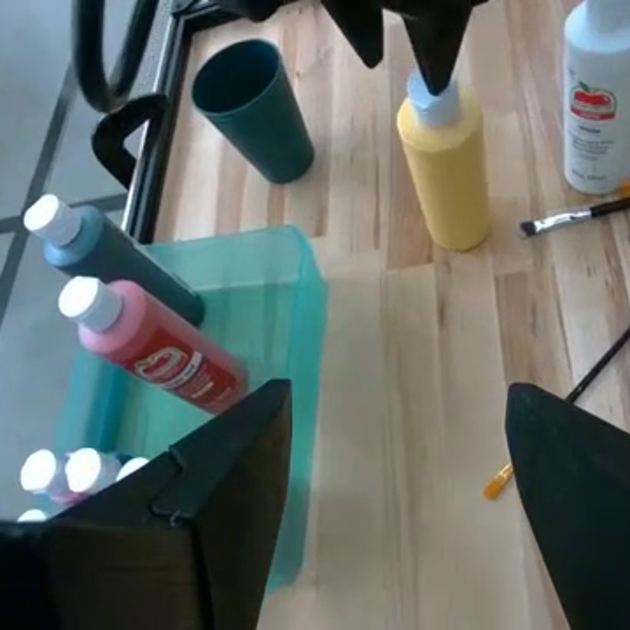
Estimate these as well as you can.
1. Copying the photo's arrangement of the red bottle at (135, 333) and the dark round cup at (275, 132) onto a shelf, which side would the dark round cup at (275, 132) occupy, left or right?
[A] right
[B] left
[A]
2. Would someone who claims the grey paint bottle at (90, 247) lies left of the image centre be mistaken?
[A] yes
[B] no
[B]
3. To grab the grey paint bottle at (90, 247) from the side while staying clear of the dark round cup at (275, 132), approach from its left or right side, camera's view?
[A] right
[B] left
[B]
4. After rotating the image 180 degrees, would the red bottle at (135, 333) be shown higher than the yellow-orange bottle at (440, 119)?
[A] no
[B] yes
[B]
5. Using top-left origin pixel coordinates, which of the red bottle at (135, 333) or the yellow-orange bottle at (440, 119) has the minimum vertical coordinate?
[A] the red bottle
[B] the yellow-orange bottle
[B]
